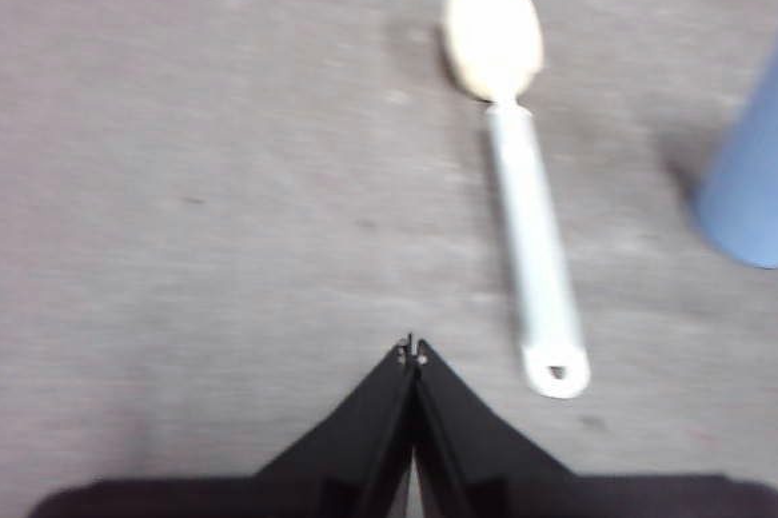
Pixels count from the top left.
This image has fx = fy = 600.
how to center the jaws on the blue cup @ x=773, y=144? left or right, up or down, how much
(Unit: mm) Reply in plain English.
Needs 159 millimetres to the right and 16 millimetres up to point at the blue cup @ x=773, y=144.
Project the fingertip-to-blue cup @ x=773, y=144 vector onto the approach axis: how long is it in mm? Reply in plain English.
Approx. 151 millimetres.
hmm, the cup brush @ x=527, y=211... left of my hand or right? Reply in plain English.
I'm going with right.
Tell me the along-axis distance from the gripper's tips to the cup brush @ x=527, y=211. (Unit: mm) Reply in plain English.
About 144 millimetres along the axis.
